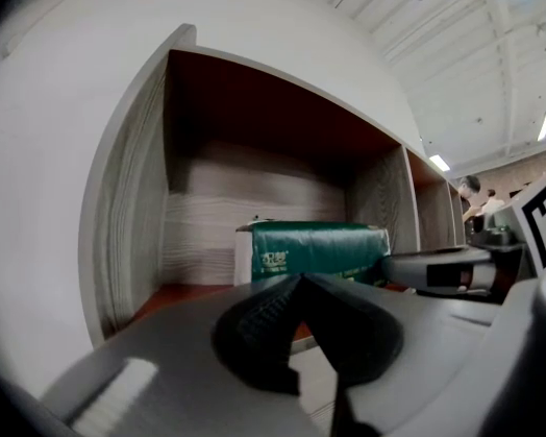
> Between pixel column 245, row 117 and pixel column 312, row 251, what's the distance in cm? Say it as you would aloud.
sixteen centimetres
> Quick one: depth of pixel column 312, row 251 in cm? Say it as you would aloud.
twelve centimetres
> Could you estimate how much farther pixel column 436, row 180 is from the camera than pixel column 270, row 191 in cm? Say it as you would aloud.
five centimetres
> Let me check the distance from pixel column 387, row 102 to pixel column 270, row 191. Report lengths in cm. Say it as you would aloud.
sixty-nine centimetres
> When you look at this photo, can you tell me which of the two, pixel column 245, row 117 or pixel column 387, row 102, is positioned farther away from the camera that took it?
pixel column 387, row 102
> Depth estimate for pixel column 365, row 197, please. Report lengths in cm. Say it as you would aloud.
twenty-four centimetres
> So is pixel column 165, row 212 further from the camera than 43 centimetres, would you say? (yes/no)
no
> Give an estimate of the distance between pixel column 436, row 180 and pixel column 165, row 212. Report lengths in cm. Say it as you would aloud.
fifty-nine centimetres
